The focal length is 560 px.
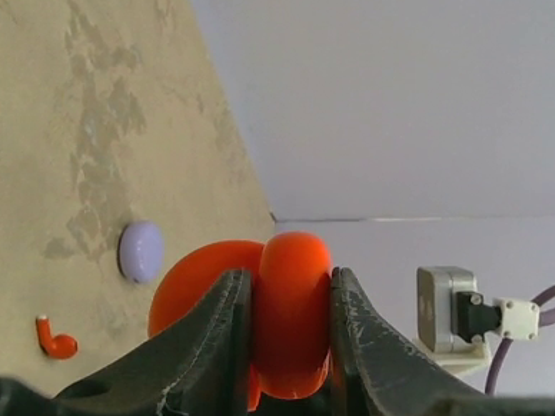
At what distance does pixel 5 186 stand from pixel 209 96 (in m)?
0.371

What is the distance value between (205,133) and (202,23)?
0.126 m

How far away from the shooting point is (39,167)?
34.2 cm

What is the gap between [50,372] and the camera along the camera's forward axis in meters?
0.350

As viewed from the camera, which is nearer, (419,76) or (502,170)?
(419,76)

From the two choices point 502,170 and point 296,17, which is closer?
point 296,17

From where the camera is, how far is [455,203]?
946 millimetres

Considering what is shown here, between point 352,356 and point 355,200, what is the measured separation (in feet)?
2.892

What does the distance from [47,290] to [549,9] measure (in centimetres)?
57.4

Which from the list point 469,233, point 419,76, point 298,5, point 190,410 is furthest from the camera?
point 469,233

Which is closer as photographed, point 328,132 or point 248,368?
point 248,368

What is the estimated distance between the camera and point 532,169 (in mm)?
843

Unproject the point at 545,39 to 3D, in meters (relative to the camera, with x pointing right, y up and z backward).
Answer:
(0.318, 0.200, -0.627)

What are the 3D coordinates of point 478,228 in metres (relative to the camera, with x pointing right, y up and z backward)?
(0.357, -0.036, -0.966)

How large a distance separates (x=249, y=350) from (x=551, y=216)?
95.4 cm

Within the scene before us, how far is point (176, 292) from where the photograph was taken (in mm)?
162

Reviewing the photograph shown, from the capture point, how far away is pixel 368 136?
31.88 inches

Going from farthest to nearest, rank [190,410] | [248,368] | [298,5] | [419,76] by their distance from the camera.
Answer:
[419,76] > [298,5] > [248,368] > [190,410]

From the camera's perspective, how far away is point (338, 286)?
0.128 meters

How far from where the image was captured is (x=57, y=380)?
1.176 ft

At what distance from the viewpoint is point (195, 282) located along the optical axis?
162 millimetres

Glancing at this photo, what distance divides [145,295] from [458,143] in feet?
1.729

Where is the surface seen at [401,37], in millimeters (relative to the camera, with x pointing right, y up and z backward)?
(147, 203, -646)
